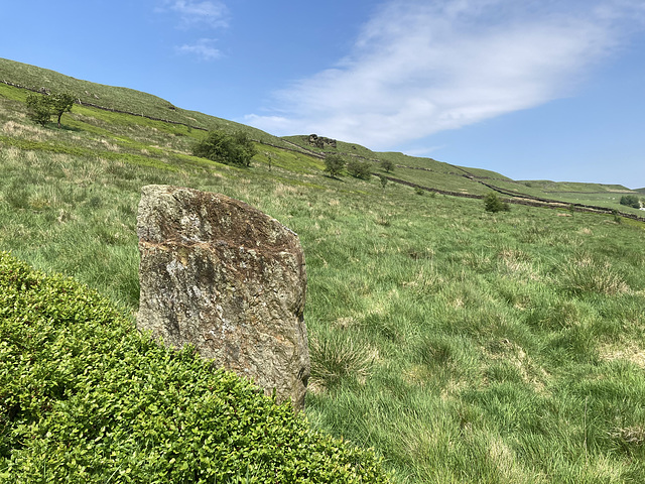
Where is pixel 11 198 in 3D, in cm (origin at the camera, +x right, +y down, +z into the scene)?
(-922, -130, 861)

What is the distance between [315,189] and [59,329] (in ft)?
121

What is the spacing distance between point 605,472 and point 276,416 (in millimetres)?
2831

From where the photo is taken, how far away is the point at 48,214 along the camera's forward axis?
8102 mm

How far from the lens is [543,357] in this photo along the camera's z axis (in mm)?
4637

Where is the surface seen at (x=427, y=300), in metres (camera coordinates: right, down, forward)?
(2.25, 1.26, 6.21)

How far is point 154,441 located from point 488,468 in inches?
106

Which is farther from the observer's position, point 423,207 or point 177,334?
point 423,207

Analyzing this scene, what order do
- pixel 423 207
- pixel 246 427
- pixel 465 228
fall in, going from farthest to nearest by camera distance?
pixel 423 207, pixel 465 228, pixel 246 427

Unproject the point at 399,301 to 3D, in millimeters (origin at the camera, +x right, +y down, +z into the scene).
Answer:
(1560, 1213, 5875)

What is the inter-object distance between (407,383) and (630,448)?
2.12 m

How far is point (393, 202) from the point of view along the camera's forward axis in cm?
3822

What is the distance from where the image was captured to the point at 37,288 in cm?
376

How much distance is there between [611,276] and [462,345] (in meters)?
5.66

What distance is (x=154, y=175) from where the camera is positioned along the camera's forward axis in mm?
17375

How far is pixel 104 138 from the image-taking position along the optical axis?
3734 centimetres

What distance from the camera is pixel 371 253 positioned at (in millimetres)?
9797

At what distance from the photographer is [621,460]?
2.75 m

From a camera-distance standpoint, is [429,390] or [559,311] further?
[559,311]

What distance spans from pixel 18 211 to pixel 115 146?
97.2 ft

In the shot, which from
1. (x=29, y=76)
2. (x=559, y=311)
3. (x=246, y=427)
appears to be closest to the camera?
(x=246, y=427)

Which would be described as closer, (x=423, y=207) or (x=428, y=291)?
(x=428, y=291)

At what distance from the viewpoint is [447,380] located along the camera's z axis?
388cm
